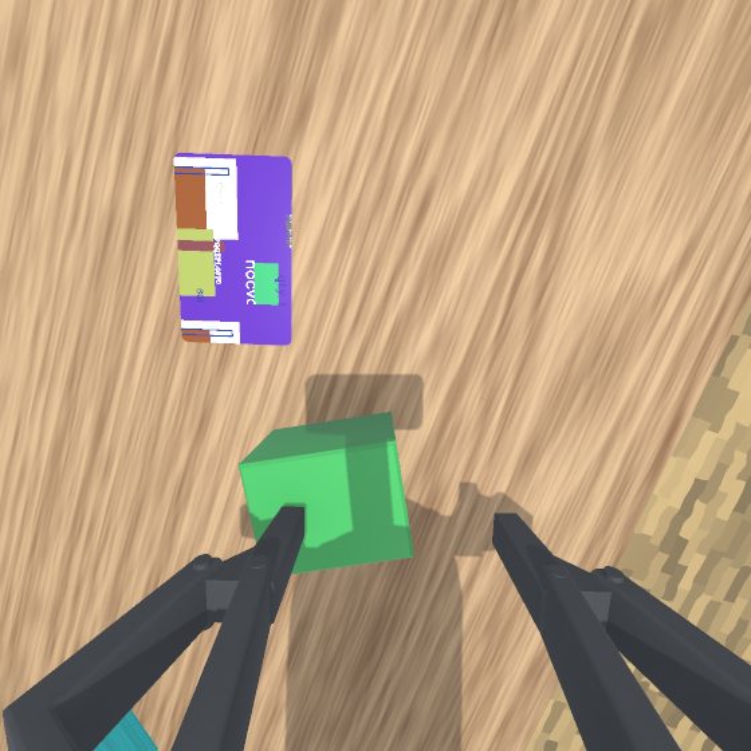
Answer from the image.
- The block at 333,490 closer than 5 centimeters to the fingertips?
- yes
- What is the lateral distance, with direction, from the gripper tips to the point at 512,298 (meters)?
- right 0.057 meters
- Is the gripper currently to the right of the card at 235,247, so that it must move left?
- yes
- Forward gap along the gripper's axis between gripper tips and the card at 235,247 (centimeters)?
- 5.1 centimeters
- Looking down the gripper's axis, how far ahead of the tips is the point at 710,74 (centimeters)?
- 5.2 centimeters
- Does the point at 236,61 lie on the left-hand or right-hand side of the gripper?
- left
